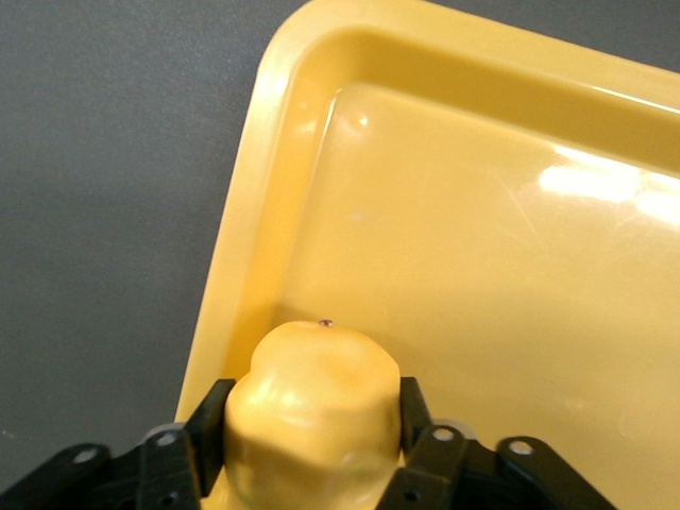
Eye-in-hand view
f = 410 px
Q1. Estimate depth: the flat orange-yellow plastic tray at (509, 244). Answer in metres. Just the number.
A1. 0.175

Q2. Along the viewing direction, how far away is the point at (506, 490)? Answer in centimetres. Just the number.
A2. 10.0

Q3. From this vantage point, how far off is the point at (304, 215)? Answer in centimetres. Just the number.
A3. 17.6

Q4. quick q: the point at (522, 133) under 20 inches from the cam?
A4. Yes

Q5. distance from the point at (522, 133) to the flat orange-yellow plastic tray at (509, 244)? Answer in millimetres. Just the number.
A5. 46

